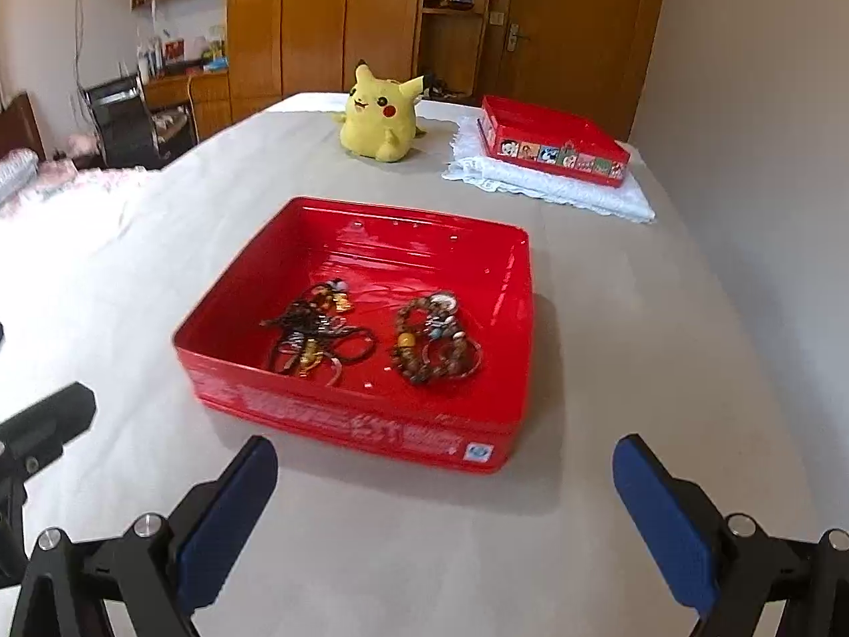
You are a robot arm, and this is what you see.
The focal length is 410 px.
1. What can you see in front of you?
An open red box holding bracelets and other jewellery sits on a pale covered surface, with a yellow Pikachu plush and another red box on a white cloth behind it, in a room with wooden furniture.
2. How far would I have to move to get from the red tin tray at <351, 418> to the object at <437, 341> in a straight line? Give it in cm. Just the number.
12.3
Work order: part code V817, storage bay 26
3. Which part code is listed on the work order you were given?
V817
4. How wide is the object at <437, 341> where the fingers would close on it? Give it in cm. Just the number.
6.6
